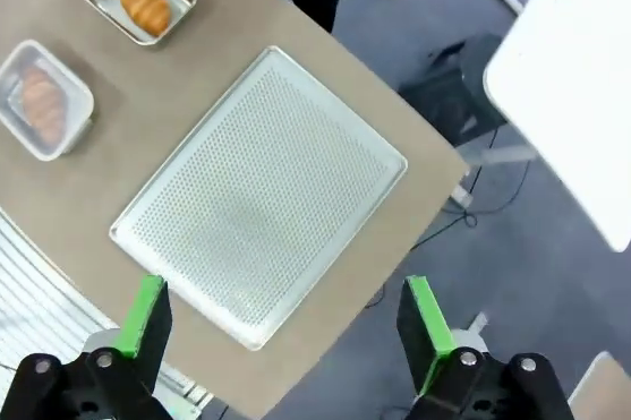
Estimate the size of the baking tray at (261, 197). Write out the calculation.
Physical size ≈ 40.8 cm
Edge pixels: (180, 294), (342, 102)
Apparent size = √((342 − 180)² + (294 − 102)²) = 251 px
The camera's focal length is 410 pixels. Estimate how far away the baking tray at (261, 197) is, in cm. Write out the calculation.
Distance = focal length × physical size / apparent size = 410 × 40.8 / 251 = 66.6 cm
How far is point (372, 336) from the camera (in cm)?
156.5
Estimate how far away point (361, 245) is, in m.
0.661
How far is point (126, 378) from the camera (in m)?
0.086
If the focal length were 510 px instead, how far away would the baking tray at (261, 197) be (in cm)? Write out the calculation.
Distance = focal length × physical size / apparent size = 510 × 40.8 / 251 = 82.9 cm
